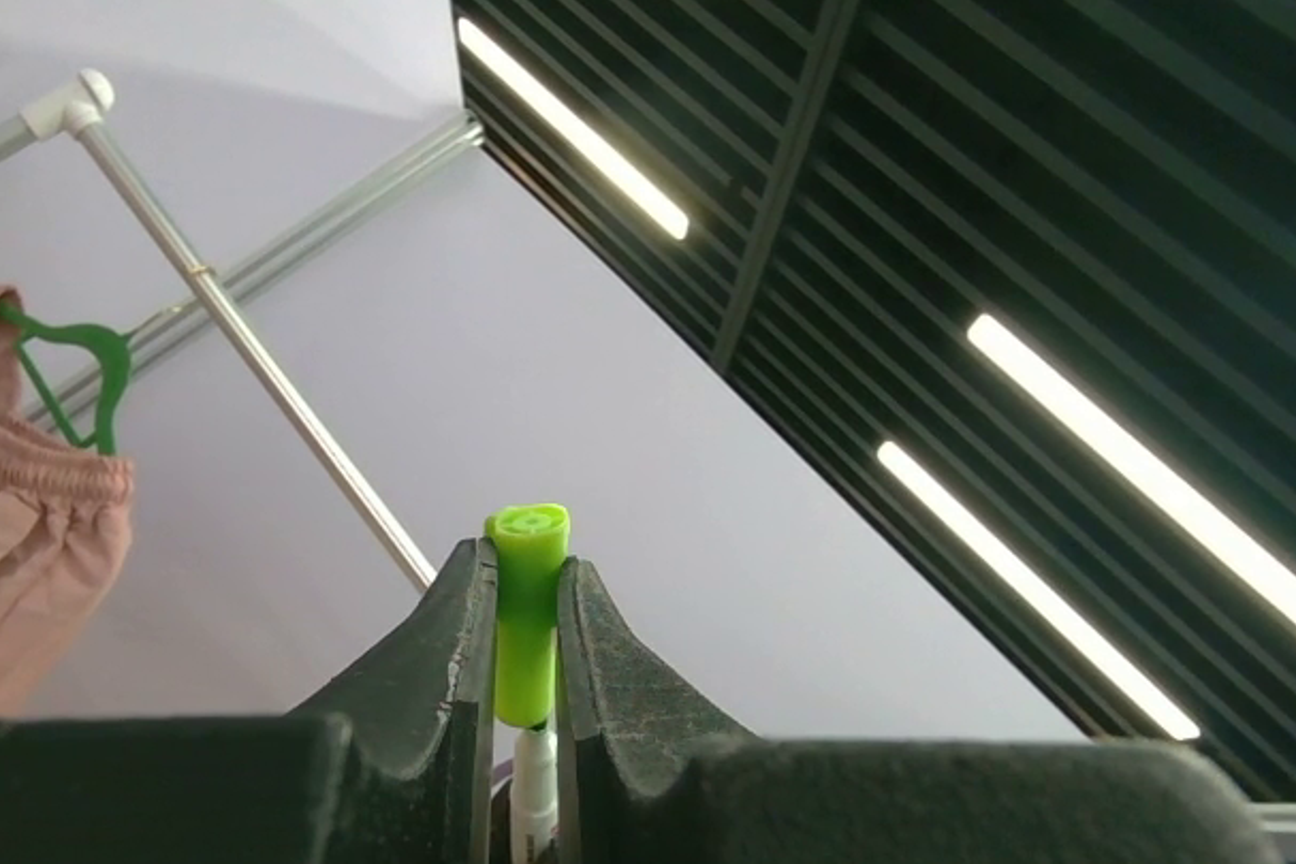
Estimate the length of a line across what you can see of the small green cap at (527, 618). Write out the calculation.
Real span ≈ 3.6 cm
Edges: (527, 506), (527, 726)
Span in the image = 726 - 506 = 220 px
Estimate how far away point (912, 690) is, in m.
0.862
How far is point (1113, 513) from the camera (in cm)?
222.2
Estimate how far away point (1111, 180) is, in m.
1.781
